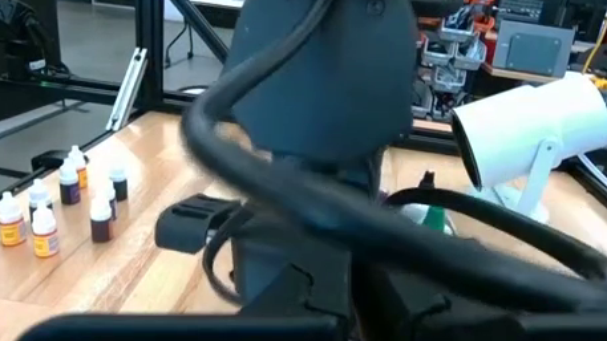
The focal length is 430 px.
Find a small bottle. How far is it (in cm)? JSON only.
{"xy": [45, 240], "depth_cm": 36.6}
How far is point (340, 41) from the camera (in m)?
0.138
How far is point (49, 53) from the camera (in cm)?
78.0
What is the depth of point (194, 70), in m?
3.639
